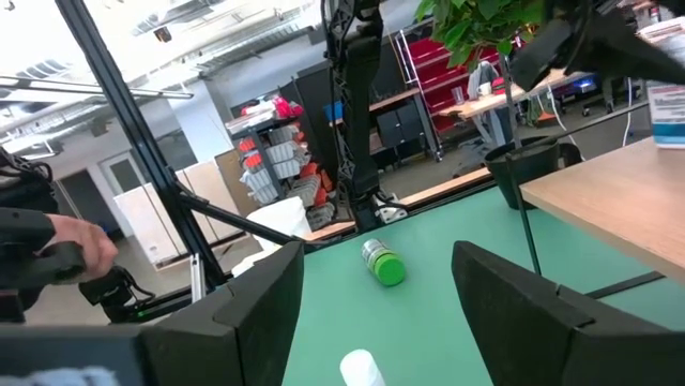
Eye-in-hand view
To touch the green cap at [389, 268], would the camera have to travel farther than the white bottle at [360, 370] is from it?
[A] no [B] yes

B

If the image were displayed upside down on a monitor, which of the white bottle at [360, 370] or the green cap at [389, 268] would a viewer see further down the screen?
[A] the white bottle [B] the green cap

B

